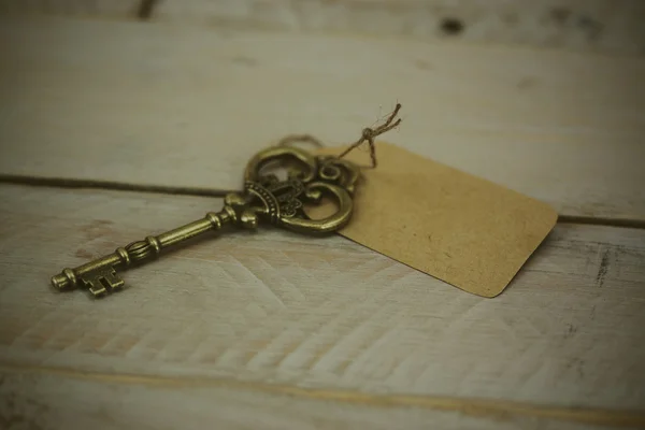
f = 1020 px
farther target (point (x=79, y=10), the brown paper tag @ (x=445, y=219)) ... point (x=79, y=10)
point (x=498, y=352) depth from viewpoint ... 211 mm
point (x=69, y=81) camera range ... 276 mm
